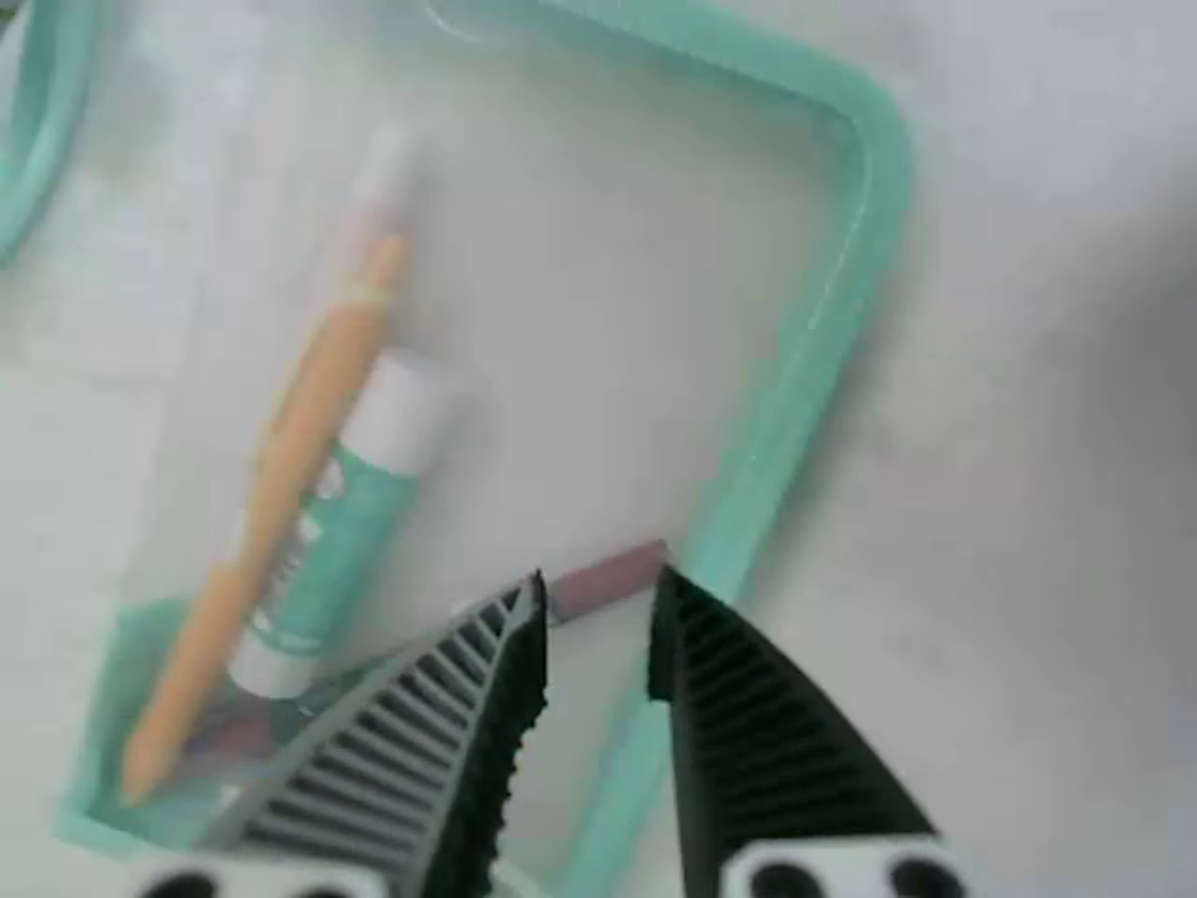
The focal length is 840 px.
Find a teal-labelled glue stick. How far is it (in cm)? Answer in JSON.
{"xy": [350, 513], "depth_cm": 19.7}
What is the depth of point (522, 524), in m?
0.198
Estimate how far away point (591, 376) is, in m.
0.189
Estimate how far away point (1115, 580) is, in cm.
18.0
